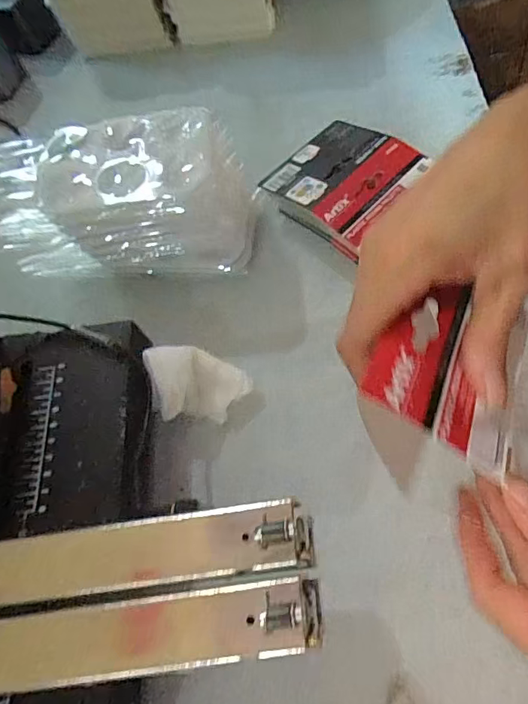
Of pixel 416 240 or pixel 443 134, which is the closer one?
pixel 416 240

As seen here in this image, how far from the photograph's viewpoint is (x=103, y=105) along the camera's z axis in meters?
0.534

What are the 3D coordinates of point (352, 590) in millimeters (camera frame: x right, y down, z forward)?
(56, 143, 271)

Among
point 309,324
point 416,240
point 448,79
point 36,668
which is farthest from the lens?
point 448,79

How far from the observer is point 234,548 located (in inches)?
7.34

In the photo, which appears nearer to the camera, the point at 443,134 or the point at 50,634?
the point at 50,634

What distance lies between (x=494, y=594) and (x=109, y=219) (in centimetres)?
33.4

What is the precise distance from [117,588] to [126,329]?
0.174m

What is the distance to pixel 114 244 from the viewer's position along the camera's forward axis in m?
0.370

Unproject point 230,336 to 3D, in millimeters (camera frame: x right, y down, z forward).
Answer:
(-21, -11, 365)

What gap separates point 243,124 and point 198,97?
0.068 m

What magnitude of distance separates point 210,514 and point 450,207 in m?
0.155

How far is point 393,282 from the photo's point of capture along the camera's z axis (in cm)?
17.3

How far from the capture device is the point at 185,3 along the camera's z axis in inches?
20.18

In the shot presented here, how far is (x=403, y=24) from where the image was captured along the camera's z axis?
1.627 ft

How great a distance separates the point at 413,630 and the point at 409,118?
1.455 feet

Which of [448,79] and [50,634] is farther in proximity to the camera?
[448,79]

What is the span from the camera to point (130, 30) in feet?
1.812

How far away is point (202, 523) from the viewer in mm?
196

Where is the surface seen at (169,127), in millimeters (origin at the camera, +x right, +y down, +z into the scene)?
(-62, -161, 352)

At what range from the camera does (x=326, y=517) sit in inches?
11.57

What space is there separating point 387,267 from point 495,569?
0.417 ft

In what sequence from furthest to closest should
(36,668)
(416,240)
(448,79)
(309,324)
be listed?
(448,79) > (309,324) > (36,668) > (416,240)
